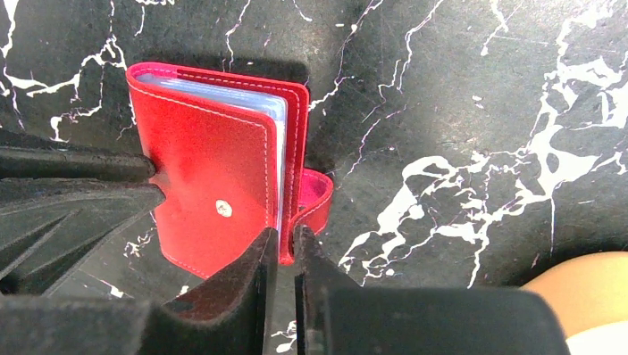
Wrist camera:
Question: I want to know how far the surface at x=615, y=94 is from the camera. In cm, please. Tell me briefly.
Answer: The surface at x=615, y=94 has a depth from the camera of 14.1 cm.

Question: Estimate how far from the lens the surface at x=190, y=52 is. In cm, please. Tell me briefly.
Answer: The surface at x=190, y=52 lies at roughly 16.3 cm from the camera.

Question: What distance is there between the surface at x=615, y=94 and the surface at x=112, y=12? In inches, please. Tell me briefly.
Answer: Taking depth into account, the surface at x=615, y=94 and the surface at x=112, y=12 are 7.8 in apart.

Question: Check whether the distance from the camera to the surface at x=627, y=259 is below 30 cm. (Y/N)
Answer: Y.

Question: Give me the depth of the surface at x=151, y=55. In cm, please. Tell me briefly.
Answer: The range from the camera to the surface at x=151, y=55 is 16.7 cm.

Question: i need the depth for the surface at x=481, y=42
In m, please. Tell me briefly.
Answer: The surface at x=481, y=42 has a depth from the camera of 0.140 m.

